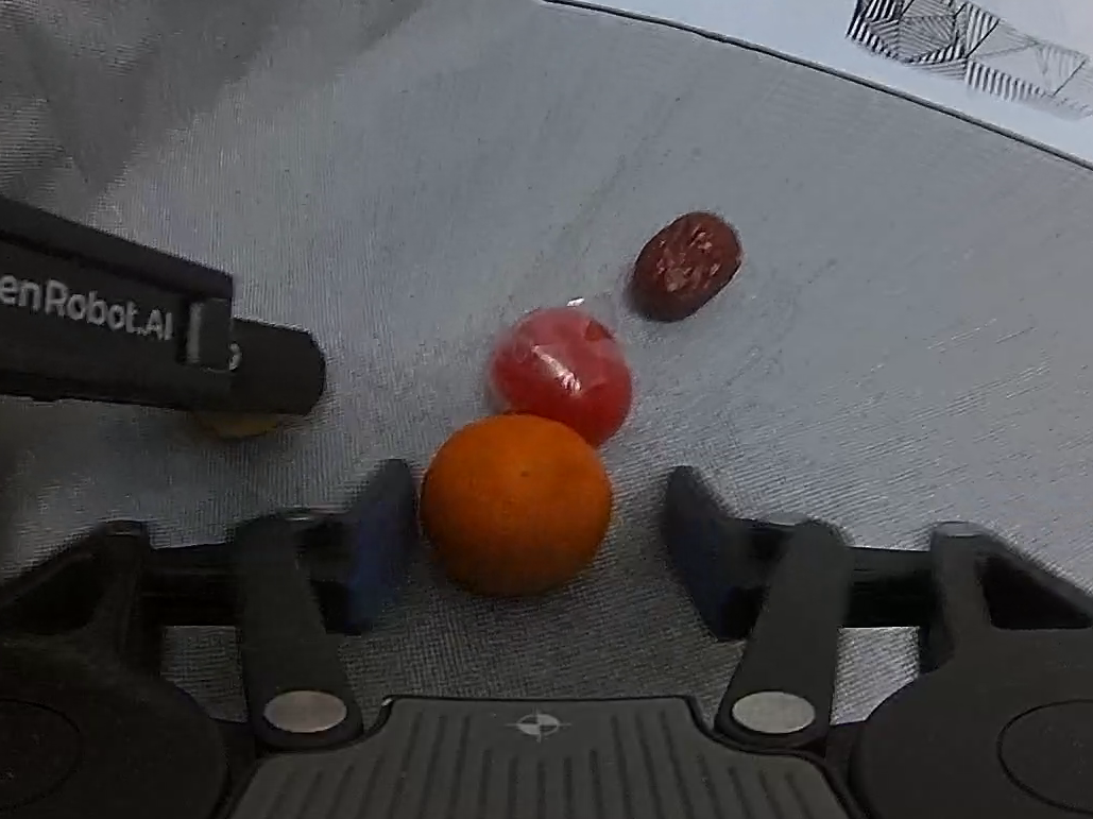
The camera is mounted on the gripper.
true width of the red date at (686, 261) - 2 cm
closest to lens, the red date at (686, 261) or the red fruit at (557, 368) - the red fruit
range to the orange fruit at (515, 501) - 15 cm
